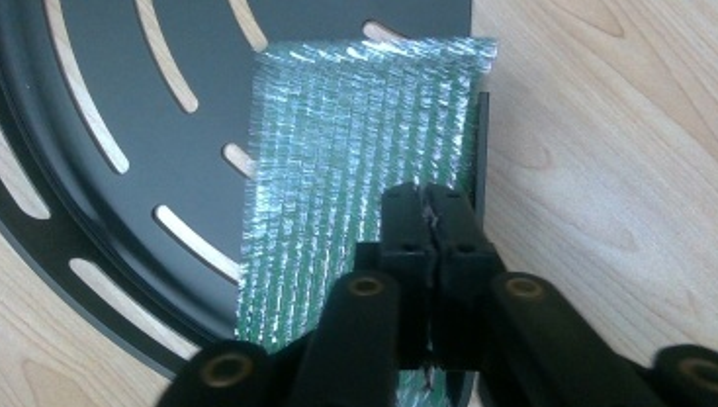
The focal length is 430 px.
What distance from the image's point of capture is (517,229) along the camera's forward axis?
0.588 ft

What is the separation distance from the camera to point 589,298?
176 mm

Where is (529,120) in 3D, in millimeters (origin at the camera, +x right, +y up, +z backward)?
(74, 36, -180)

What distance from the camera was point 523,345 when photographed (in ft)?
0.192

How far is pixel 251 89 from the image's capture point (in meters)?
0.187

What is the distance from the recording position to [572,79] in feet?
0.588

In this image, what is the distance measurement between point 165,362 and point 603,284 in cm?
17.4

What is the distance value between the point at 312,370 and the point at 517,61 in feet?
0.553

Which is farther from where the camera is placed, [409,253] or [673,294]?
[673,294]

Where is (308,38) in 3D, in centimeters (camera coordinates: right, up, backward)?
(-2.2, 7.2, -18.6)

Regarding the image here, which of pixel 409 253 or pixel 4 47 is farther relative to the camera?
pixel 4 47

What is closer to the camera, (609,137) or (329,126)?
(329,126)

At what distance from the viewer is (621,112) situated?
6.99 inches

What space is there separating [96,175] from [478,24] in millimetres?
179

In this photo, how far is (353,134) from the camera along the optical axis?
0.495ft

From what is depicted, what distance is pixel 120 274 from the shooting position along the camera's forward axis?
184 millimetres
